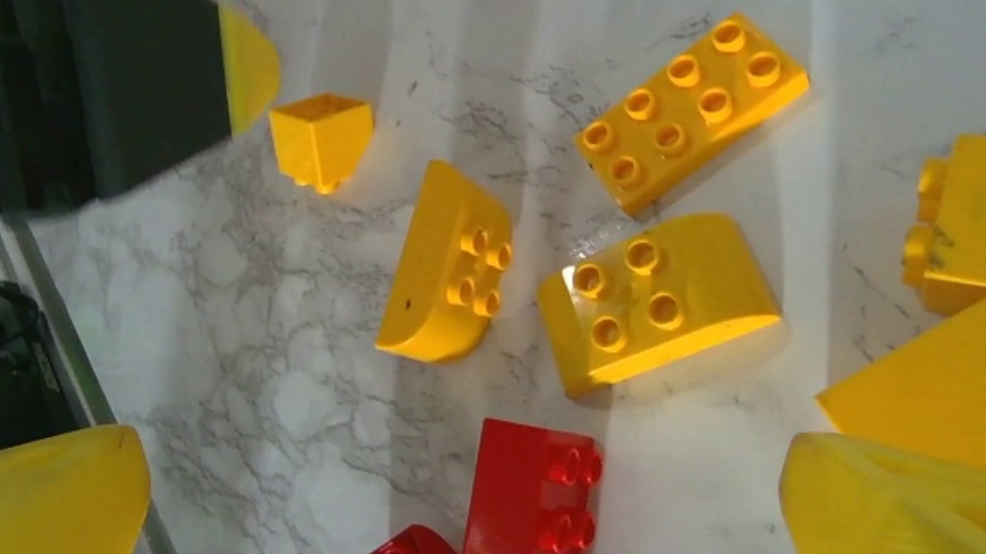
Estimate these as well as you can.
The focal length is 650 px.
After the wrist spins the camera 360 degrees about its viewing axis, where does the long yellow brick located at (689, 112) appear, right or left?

Right.

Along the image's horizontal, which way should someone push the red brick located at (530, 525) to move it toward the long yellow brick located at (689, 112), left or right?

Right.

